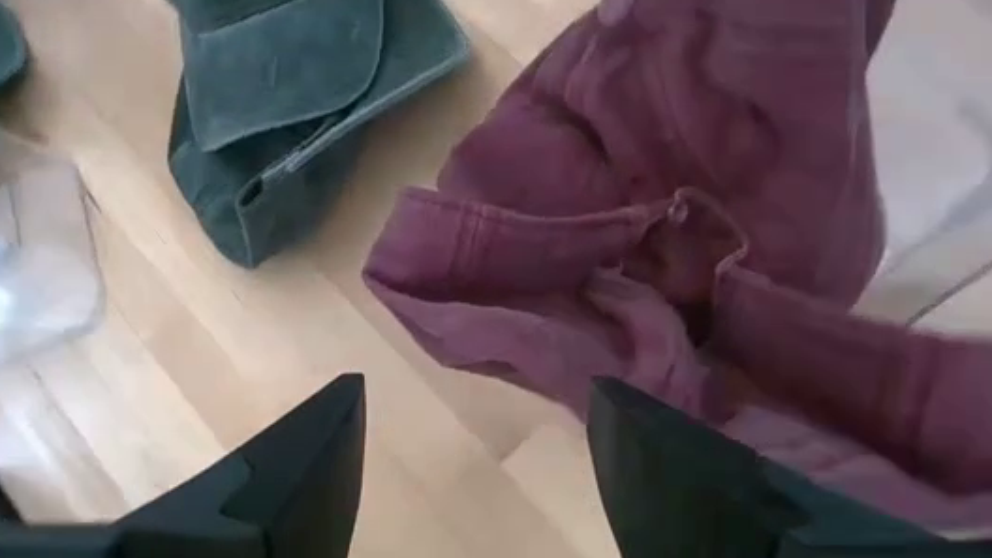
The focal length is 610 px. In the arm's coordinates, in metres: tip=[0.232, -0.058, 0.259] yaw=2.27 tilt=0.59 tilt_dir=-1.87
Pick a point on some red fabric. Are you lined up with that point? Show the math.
Red fabric: at (639, 245)
Going straight down, the gripper lands at: (596, 398)
Gap right in the picture: about 0.028 m
Gap up in the picture: about 0.059 m
Picture right, in the arm's axes = (cos(yaw), sin(yaw)) = (cos(2.27), sin(2.27)) = (-0.644, 0.765)
Picture up, in the arm's axes = (-sin(yaw), cos(yaw)) = (-0.765, -0.644)
Move = gap right * picture right + gap up * picture up = 0.028 * (-0.644, 0.765) + 0.059 * (-0.765, -0.644) = (-0.063, -0.017) m
Goal = tip + move = (0.232, -0.058) + (-0.063, -0.017) = (0.169, -0.075) m
Length of the move = sqrt((-0.063)^2 + (-0.017)^2) = 0.065 m
Lined up (within 0.02 m)? 0.065 >= 0.02, so no
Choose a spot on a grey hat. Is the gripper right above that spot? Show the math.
Grey hat: at (260, 183)
Going straight down, the gripper lands at: (596, 398)
Gap right in the picture: about -0.177 m
Gap up in the picture: about 0.123 m
Picture right, in the arm's axes = (cos(yaw), sin(yaw)) = (cos(2.27), sin(2.27)) = (-0.644, 0.765)
Picture up, in the arm's axes = (-sin(yaw), cos(yaw)) = (-0.765, -0.644)
Move = gap right * picture right + gap up * picture up = -0.177 * (-0.644, 0.765) + 0.123 * (-0.765, -0.644) = (0.020, -0.215) m
Goal = tip + move = (0.232, -0.058) + (0.020, -0.215) = (0.252, -0.273) m
Length of the move = sqrt(0.020^2 + (-0.215)^2) = 0.216 m
Lined up (within 0.02 m)? 0.216 >= 0.02, so no
